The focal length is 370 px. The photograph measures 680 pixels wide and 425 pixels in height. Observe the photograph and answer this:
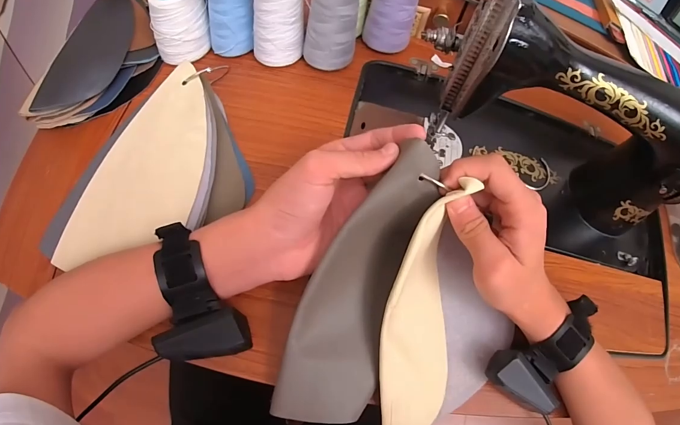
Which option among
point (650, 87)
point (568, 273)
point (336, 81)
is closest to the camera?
point (650, 87)

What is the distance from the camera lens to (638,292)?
32.2 centimetres

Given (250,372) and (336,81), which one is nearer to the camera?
(250,372)

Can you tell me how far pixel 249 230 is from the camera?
233 millimetres

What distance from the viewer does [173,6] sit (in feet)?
0.976

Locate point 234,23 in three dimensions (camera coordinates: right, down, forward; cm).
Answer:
(-11.4, -20.0, 34.1)

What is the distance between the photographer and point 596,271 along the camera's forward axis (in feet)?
1.065

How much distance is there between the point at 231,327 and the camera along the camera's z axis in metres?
0.229

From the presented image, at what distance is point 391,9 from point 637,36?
0.346 m

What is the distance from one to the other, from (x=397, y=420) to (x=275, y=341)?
11.1 cm

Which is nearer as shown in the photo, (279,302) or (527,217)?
(527,217)

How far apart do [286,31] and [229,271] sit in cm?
24.2

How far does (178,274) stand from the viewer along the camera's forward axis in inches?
8.70

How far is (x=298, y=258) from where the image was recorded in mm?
251

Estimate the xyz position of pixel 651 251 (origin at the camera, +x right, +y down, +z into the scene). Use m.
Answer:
(0.419, 0.044, 0.365)

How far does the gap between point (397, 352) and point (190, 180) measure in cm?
20.9

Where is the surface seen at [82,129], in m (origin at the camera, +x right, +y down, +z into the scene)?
(-0.299, -0.101, 0.344)

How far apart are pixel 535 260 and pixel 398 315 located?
0.101 metres

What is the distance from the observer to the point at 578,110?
0.405 meters

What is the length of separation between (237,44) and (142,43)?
0.395ft

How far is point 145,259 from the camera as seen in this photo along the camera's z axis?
22.4 centimetres

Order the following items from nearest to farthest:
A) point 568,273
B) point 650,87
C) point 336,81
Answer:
point 650,87, point 568,273, point 336,81
